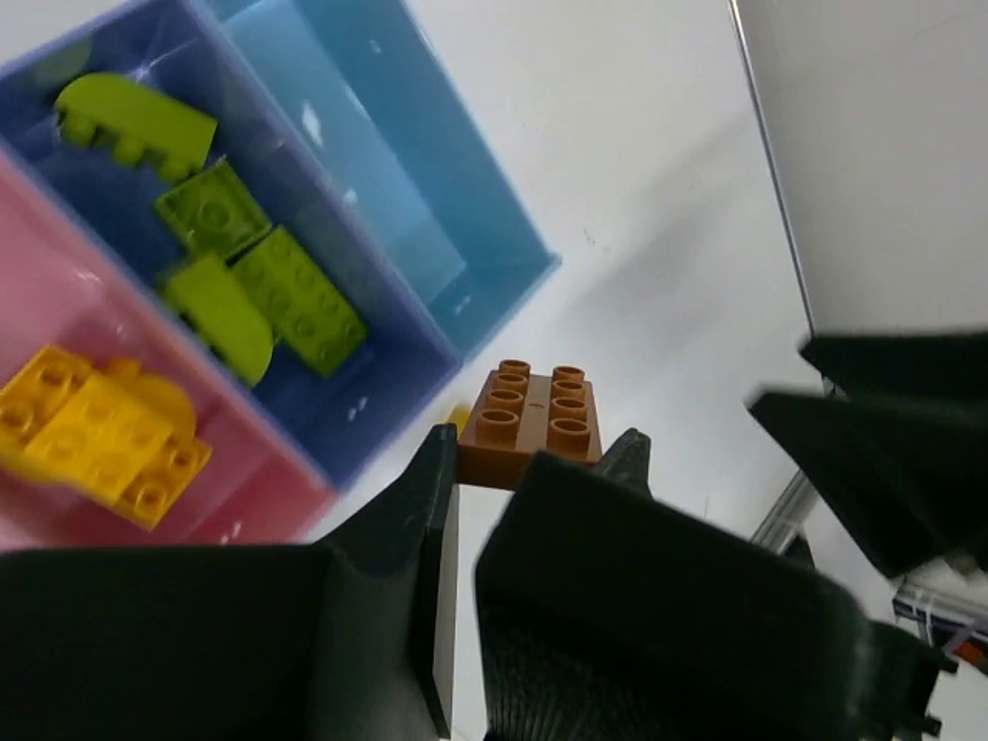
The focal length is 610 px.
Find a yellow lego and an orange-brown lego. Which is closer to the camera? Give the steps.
Yellow lego: at (111, 433), depth ~ 20.1 cm
Orange-brown lego: at (527, 412), depth ~ 15.5 cm
Comparison: 15.5 < 20.1
Closer: orange-brown lego
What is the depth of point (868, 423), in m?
0.213
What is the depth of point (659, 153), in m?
0.443
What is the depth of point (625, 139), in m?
0.420
